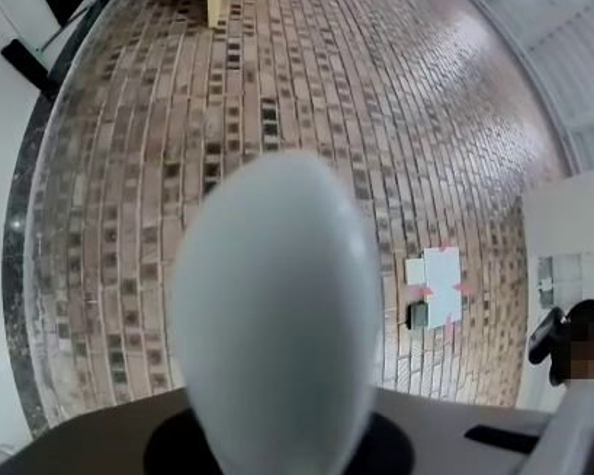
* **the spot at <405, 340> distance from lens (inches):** 26.7
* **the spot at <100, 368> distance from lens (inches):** 15.9
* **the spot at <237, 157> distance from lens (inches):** 24.6
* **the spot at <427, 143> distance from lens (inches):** 34.4
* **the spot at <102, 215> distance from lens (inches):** 19.0
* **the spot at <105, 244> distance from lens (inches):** 18.6
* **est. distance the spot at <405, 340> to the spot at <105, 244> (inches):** 38.8
